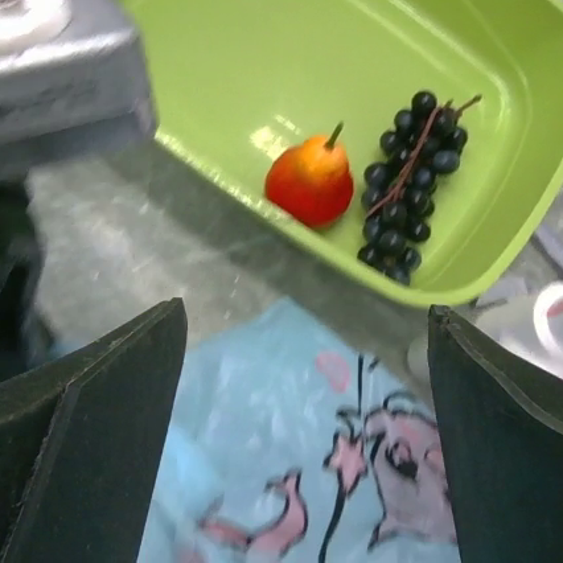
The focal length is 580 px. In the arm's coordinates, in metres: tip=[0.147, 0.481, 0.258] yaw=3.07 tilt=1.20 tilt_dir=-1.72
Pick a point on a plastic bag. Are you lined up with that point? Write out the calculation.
Plastic bag: at (300, 477)
Where the gripper would land if it went straight down: (250, 376)
Error right in the picture ≈ 0.028 m
Error up in the picture ≈ -0.051 m
Picture right, in the arm's axes = (cos(yaw), sin(yaw)) = (cos(3.07), sin(3.07)) = (-0.997, 0.072)
Picture up, in the arm's axes = (-sin(yaw), cos(yaw)) = (-0.072, -0.997)
Move = error right · picture right + error up · picture up = 0.028 · (-0.997, 0.072) + (-0.051) · (-0.072, -0.997) = (-0.024, 0.053) m
Target = tip + move = (0.147, 0.481) + (-0.024, 0.053) = (0.123, 0.534) m
Length of the move = √((-0.024)² + 0.053²) = 0.058 m
Lined up (within 0.02 m)? 0.058 ≥ 0.02, so no
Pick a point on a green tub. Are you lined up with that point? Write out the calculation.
Green tub: at (308, 21)
Where the gripper would land if it went straight down: (250, 376)
Error right in the picture ≈ 0.040 m
Error up in the picture ≈ 0.291 m
Picture right, in the arm's axes = (cos(yaw), sin(yaw)) = (cos(3.07), sin(3.07)) = (-0.997, 0.072)
Picture up, in the arm's axes = (-sin(yaw), cos(yaw)) = (-0.072, -0.997)
Move = error right · picture right + error up · picture up = 0.040 · (-0.997, 0.072) + 0.291 · (-0.072, -0.997) = (-0.061, -0.287) m
Target = tip + move = (0.147, 0.481) + (-0.061, -0.287) = (0.086, 0.194) m
Length of the move = √((-0.061)² + (-0.287)²) = 0.293 m
Lined up (within 0.02 m)? 0.293 ≥ 0.02, so no
